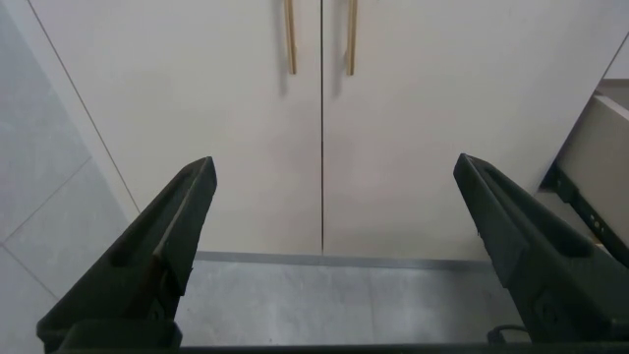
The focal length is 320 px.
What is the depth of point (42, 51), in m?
0.496
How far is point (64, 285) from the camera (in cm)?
57.5
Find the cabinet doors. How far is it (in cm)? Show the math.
Pixel: (393, 147)
Endpoints: (323, 130), (570, 130)
Size in pixels = 570 − 323 = 247 px
True size ≈ 41.4 cm
Depth = focal length × true size / size in pixels = 320 × 41.4 / 247 = 53.6 cm
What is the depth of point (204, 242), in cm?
78.2
